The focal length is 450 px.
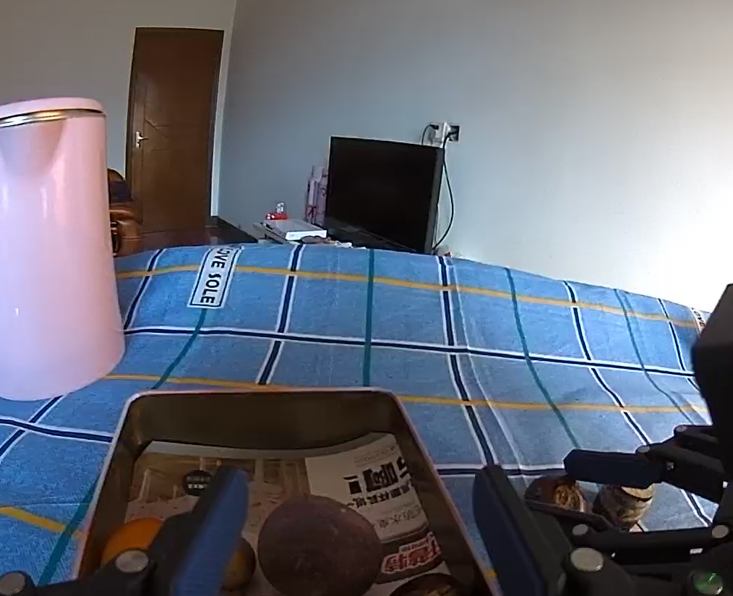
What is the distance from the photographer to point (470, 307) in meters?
0.437

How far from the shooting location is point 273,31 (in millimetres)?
2989

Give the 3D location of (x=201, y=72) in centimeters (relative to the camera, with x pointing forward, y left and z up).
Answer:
(372.6, 157.4, 226.0)

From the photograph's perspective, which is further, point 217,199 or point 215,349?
point 217,199

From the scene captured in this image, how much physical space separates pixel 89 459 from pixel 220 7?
15.371 ft

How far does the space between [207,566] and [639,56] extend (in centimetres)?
154.1

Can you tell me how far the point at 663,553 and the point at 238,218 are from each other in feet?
13.155

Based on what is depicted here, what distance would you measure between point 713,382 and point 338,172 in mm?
2151

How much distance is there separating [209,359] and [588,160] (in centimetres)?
134.8

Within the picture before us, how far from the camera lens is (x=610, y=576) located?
0.197 ft

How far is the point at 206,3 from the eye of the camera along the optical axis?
3.443 meters

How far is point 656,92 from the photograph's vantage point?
40.13 inches

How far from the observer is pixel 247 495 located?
0.347ft

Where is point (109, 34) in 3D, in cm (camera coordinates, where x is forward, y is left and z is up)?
(301.1, 227.6, 251.3)

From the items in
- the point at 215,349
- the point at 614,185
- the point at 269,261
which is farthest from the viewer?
the point at 614,185

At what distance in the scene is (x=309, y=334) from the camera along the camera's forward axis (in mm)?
389

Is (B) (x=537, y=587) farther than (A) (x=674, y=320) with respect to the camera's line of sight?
No

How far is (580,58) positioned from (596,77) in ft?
0.318

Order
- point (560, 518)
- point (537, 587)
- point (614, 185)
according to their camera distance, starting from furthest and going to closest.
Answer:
point (614, 185) → point (560, 518) → point (537, 587)

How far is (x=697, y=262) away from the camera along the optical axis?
1.003 m

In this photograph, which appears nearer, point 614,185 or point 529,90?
point 614,185

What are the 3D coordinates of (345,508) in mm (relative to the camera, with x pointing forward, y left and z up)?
(156, 8, -80)

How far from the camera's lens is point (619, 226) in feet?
3.950
